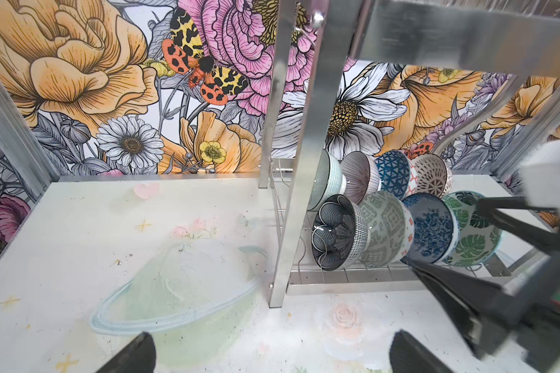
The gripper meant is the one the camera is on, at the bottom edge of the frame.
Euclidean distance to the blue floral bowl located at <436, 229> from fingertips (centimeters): 43.7
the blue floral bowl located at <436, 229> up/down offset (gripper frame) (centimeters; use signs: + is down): 13.3
